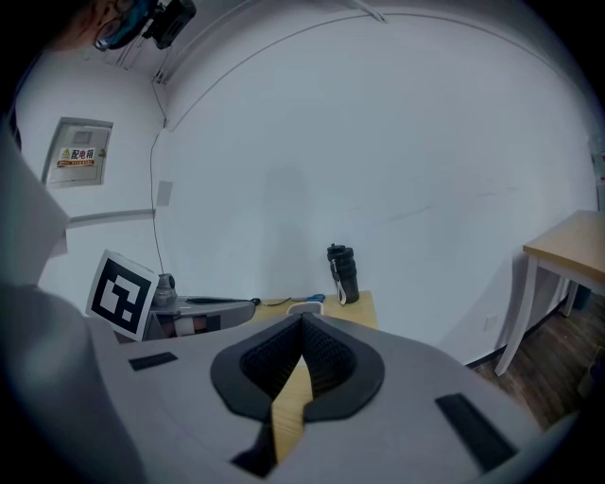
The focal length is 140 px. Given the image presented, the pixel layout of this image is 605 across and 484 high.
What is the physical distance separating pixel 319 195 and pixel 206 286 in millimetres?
831

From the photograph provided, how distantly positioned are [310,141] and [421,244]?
53.1 cm

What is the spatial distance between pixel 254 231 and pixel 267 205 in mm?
123

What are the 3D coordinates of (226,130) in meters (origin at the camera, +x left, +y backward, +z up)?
(0.388, -0.557, 0.560)

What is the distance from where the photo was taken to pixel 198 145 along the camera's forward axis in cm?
62.3

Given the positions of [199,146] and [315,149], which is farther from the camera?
[199,146]

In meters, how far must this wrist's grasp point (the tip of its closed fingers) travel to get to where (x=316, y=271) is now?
0.442

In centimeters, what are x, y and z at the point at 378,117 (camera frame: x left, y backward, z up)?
(-25.9, -36.8, 43.4)

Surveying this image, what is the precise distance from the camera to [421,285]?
0.418 m

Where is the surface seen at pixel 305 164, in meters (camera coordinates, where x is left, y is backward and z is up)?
(-0.007, -0.481, 0.286)

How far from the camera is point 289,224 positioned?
54.1 centimetres

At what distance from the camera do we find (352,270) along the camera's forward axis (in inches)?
16.92

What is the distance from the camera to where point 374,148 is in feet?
1.307

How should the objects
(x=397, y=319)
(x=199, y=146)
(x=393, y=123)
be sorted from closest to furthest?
1. (x=393, y=123)
2. (x=397, y=319)
3. (x=199, y=146)

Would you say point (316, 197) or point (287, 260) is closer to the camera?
point (316, 197)

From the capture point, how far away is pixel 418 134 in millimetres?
336

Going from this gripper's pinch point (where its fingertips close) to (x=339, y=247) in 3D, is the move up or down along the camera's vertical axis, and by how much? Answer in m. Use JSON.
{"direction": "up", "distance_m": 0.039}

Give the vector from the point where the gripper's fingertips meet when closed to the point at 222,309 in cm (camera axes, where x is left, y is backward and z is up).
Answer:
(8.7, -3.8, -2.5)

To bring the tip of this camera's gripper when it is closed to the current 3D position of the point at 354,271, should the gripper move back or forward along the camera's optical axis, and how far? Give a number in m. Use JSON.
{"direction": "forward", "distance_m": 0.330}

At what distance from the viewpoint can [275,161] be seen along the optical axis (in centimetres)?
51.4

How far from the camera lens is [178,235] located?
799 mm

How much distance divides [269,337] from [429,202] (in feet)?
1.826

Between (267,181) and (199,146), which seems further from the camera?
(199,146)

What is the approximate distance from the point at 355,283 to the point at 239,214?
54.8cm

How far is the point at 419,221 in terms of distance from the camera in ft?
1.291

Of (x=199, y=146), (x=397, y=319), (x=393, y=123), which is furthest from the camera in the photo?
(x=199, y=146)

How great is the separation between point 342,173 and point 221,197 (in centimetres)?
55.5
